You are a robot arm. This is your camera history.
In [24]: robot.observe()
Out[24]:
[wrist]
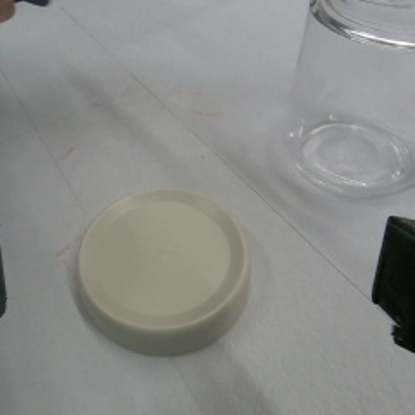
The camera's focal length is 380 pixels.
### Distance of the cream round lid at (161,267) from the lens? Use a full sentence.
The range from the camera to the cream round lid at (161,267) is 17.2 centimetres.

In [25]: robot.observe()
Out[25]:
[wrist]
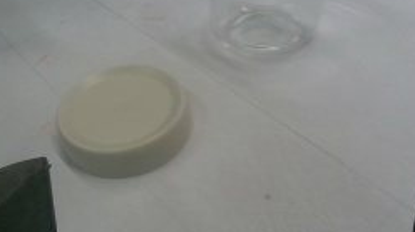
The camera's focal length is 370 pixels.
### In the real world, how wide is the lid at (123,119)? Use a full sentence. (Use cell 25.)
To grasp the lid at (123,119), the gripper must open about 7.9 centimetres.

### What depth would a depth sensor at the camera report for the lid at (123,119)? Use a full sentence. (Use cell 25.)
The camera is separated from the lid at (123,119) by 21.8 centimetres.

